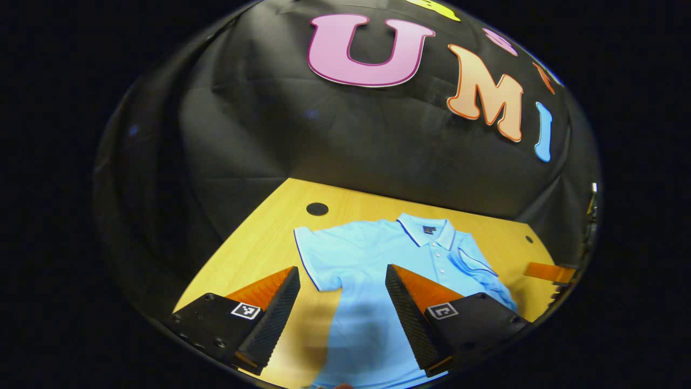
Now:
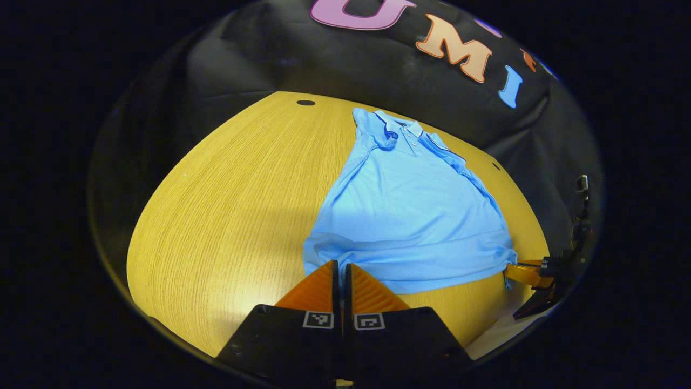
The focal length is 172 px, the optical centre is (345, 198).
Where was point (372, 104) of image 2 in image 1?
[394, 196]
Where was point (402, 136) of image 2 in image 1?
[430, 259]
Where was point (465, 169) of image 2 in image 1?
[496, 284]
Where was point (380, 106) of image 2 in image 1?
[403, 198]
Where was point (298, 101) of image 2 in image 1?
[308, 206]
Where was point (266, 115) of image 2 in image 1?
[266, 235]
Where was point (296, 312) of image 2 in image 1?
on the gripper
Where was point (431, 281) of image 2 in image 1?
out of view
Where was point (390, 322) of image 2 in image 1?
on the gripper
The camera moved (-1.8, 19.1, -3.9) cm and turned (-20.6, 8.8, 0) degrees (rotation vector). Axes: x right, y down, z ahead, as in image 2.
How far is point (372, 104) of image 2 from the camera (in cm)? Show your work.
Match in image 1: (394, 196)
Lens distortion: too large to triangulate
Depth ≈ 52.5 cm
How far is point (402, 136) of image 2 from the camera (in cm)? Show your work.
Match in image 1: (430, 259)
Lens distortion: too large to triangulate
Depth ≈ 37.3 cm
